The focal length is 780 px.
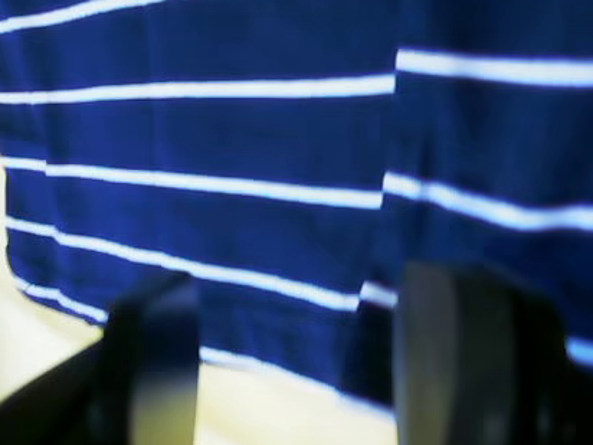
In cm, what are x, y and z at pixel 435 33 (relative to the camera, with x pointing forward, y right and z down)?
(16.8, 2.9, -3.8)

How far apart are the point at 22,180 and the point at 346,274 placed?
19.8 centimetres

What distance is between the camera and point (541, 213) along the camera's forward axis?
0.503 ft

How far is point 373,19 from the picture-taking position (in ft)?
0.60

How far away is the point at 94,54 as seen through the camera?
0.910ft

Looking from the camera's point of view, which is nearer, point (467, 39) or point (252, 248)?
point (467, 39)

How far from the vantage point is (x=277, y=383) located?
0.771ft

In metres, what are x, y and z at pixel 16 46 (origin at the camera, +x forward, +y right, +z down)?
(0.321, -0.108, -0.066)

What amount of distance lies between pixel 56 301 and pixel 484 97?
24.4 centimetres

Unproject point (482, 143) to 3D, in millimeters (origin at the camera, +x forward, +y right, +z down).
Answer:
(163, 38, -15)

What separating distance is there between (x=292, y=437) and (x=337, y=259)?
65mm

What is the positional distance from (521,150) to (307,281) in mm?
79

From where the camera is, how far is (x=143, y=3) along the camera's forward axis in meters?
0.25

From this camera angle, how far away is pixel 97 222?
0.987 ft

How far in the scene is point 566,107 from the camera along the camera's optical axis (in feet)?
0.48

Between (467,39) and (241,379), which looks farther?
(241,379)

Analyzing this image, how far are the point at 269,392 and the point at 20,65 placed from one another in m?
0.17

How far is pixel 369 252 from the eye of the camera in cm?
19.5

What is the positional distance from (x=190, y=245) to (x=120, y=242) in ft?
0.15

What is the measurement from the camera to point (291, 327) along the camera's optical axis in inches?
8.73
